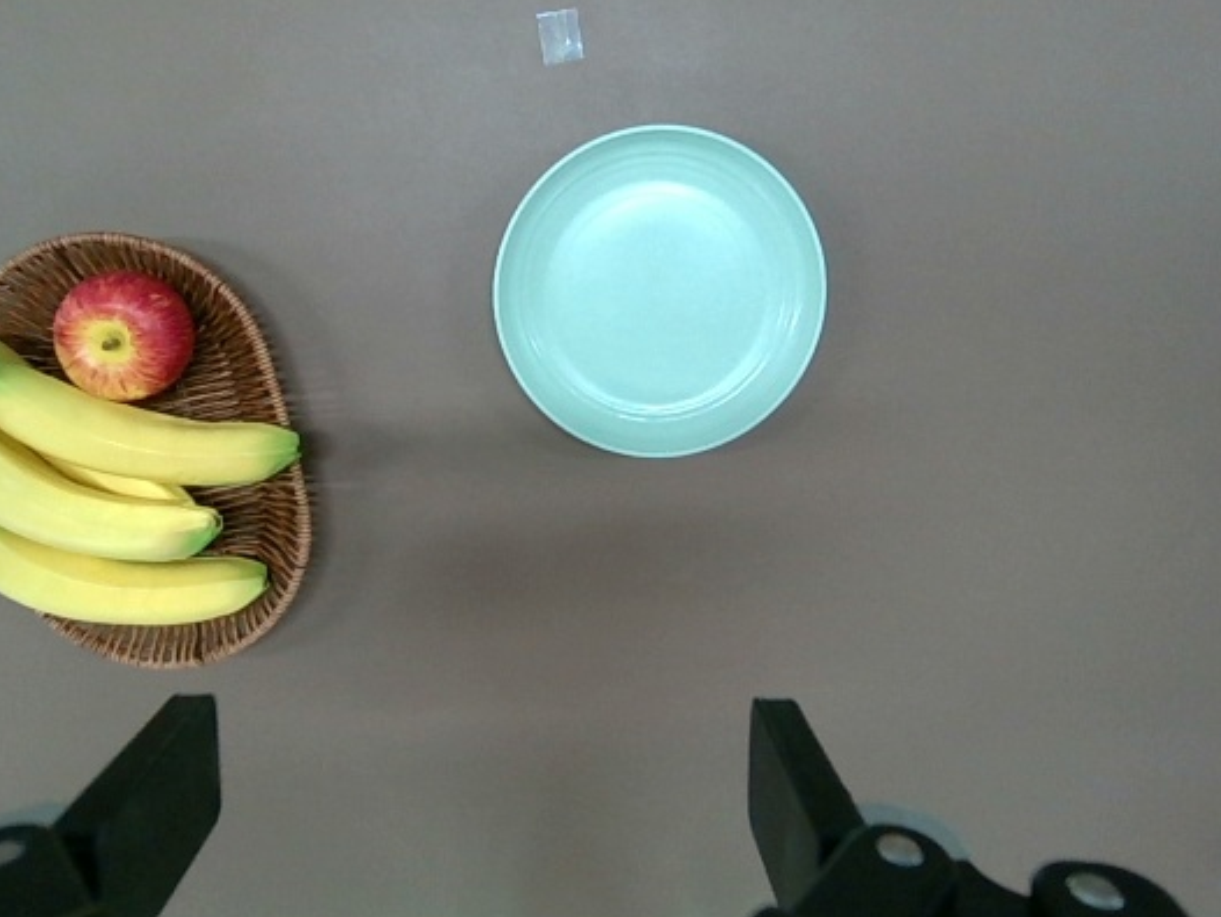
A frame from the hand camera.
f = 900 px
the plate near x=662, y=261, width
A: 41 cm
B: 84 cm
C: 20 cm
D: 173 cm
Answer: C: 20 cm
